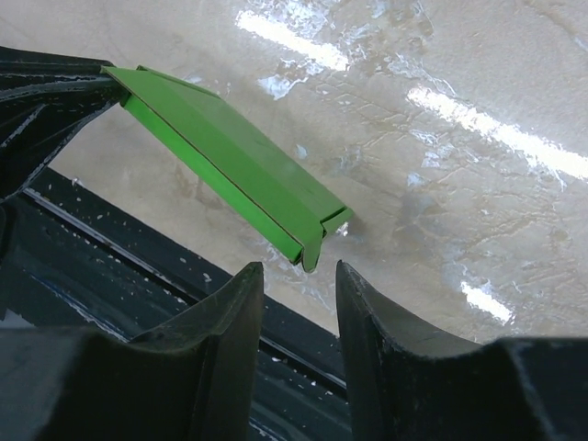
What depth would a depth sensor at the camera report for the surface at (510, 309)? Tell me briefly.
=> The depth is 23 centimeters.
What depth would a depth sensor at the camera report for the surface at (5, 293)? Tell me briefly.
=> The depth is 35 centimeters.
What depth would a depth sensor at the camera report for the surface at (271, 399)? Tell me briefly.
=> The depth is 28 centimeters.
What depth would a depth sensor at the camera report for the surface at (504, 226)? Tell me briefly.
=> The depth is 22 centimeters.
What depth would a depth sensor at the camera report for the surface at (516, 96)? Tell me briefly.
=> The depth is 21 centimeters.
